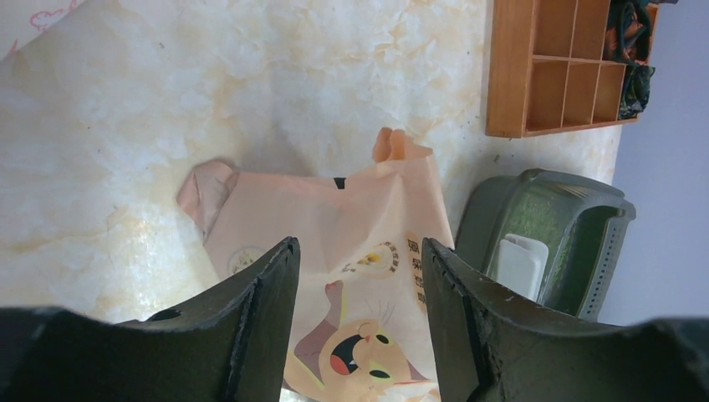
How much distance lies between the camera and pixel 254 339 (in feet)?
0.279

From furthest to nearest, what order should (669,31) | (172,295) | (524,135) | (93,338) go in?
(669,31), (524,135), (172,295), (93,338)

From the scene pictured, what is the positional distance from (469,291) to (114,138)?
24.1cm

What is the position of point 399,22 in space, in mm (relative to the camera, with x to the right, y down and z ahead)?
(36, -168, 338)

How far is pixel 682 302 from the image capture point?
707mm

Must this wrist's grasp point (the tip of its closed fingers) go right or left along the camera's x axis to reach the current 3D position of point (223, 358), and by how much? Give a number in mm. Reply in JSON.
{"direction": "left", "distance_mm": 25}

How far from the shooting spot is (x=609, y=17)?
467mm

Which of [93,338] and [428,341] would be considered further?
[428,341]

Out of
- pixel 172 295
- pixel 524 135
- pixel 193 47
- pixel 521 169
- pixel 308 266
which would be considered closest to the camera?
pixel 308 266

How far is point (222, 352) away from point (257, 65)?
250 millimetres

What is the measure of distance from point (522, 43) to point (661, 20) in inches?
20.13

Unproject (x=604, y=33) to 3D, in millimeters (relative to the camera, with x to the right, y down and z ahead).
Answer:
(320, -219, 469)

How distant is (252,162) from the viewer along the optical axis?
0.286 meters

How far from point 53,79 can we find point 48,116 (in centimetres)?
2.2

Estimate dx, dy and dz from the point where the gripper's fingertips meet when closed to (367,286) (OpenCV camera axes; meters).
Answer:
(0.004, 0.035, 0.083)

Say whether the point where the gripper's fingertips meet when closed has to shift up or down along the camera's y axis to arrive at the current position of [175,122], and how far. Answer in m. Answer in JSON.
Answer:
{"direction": "up", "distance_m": 0.074}

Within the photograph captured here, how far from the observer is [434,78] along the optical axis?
378 millimetres

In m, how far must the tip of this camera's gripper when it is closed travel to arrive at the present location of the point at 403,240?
0.058

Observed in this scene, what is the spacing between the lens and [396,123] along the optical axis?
362 mm

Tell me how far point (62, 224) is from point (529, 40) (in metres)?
0.440

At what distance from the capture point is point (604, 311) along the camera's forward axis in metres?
0.829

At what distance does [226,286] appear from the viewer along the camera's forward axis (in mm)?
93

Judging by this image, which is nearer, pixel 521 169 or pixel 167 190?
pixel 167 190

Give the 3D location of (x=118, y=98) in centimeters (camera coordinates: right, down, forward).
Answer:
(-15.4, -6.5, 22.7)

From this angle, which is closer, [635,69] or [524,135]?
[524,135]

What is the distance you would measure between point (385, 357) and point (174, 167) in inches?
7.68

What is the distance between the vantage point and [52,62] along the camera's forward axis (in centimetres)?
20.6
